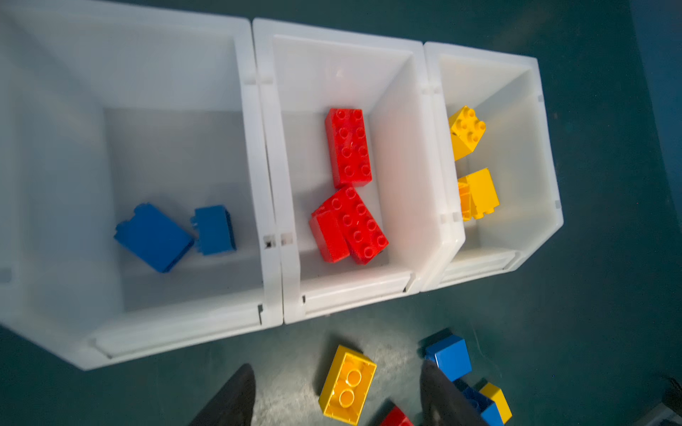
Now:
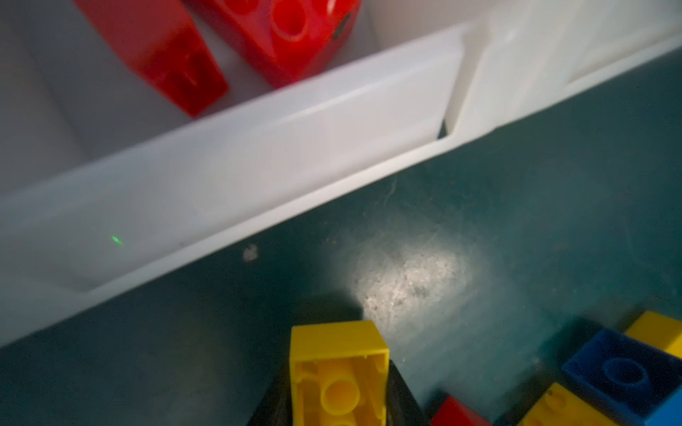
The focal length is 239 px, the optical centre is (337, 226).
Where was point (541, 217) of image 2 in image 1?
[441, 324]
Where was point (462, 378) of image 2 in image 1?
[402, 398]
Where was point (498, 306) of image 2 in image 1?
[421, 363]
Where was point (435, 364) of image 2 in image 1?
[391, 386]
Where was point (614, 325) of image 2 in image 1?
[473, 386]
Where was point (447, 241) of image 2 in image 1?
[402, 326]
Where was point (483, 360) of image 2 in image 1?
[412, 391]
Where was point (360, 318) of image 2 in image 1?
[362, 354]
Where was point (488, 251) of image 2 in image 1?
[418, 335]
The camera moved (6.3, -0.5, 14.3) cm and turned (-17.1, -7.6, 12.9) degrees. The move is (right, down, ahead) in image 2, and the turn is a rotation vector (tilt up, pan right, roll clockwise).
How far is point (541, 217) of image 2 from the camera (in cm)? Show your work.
Same point in image 1: (441, 324)
Lens distortion: small
Without the rotation = (441, 324) rotated by (17.1, 7.6, -12.9) degrees = (485, 223)
Shift in x = 485 - 541 = -56 px
Pixels from centre = 485 - 337 = 148 px
Depth = (focal length * move right - pixels from centre * move ahead) / shift = (239 * 6.3 - 148 * 14.3) / (-56) = (1505.7 - 2116.4) / (-56) = -610.7 / (-56) = 10.9 cm
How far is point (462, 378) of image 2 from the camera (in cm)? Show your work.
Same point in image 1: (402, 398)
Lens distortion: small, but non-square pixels can throw off triangulation
Depth ≈ 11.5 cm
